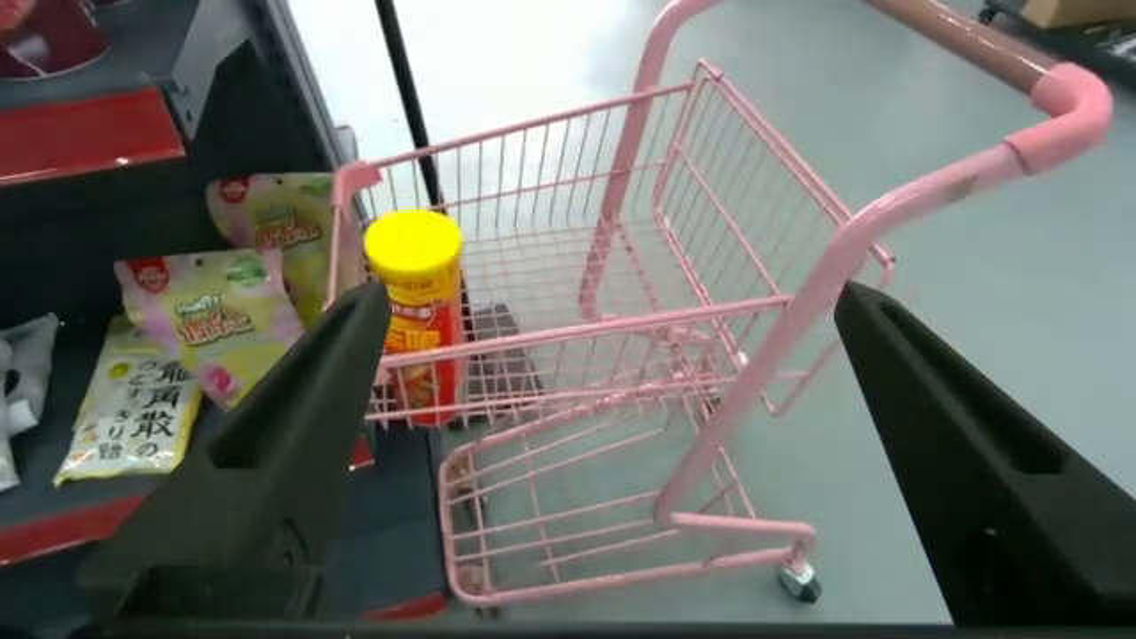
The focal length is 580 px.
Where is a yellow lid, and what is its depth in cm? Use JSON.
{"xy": [412, 240], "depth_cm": 41.8}
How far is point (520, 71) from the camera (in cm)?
239.4
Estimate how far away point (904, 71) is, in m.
2.41
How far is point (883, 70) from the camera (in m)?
2.42
